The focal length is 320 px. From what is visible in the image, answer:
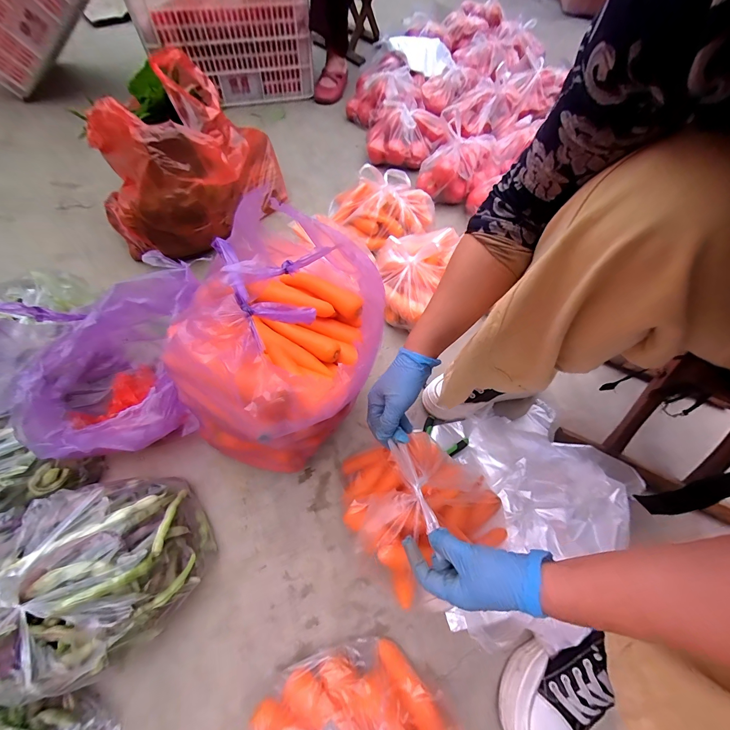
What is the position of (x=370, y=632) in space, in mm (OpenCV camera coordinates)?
(8, 389, 466)

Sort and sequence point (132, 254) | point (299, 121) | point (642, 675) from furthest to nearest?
point (299, 121)
point (132, 254)
point (642, 675)

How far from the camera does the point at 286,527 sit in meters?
0.521

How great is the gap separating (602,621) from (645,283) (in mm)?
263

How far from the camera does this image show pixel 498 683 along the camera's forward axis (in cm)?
45.2

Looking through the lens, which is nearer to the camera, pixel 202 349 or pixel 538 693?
pixel 202 349

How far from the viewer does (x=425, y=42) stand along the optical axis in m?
1.054

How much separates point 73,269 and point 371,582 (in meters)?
0.889

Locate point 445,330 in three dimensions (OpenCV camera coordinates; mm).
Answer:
(103, -45, 410)

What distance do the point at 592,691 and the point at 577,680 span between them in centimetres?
1.6

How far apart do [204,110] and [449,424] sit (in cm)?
80.8

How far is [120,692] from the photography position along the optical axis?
1.358 ft

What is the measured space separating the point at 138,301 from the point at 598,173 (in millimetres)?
601

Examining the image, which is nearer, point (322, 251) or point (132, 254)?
point (322, 251)

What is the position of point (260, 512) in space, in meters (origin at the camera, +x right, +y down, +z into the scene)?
(-0.173, 0.244, 0.529)

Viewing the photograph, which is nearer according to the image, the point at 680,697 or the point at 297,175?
the point at 680,697

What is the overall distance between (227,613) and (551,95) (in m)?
1.609

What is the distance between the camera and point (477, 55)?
109.3 cm

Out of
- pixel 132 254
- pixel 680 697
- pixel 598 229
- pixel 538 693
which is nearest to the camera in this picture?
pixel 598 229

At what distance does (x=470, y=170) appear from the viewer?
0.853 metres

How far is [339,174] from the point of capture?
96.4 cm

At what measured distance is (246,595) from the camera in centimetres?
47.5

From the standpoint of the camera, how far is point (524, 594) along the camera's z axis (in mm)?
297
